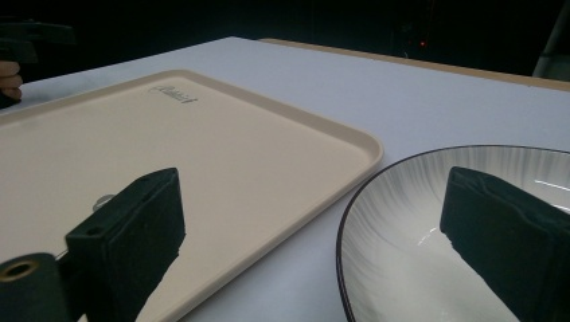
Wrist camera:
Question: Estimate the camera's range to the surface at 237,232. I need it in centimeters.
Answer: 17.3 centimeters

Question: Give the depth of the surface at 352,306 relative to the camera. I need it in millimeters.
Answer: 109 millimeters

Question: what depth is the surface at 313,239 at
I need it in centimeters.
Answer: 16.8 centimeters

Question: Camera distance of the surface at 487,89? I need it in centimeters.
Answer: 32.5 centimeters

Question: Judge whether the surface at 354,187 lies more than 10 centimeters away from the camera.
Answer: yep

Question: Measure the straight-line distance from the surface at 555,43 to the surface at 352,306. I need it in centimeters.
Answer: 153.6 centimeters

